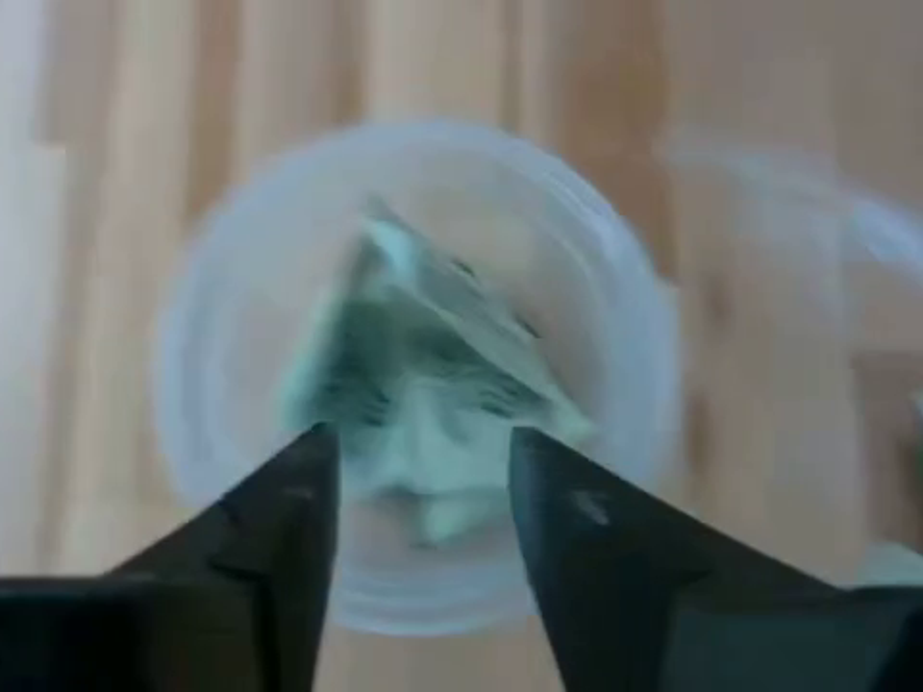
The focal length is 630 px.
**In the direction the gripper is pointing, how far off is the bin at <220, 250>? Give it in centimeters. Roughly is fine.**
Close to 10 centimeters.

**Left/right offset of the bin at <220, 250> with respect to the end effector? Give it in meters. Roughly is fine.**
Around 0.06 meters to the left.

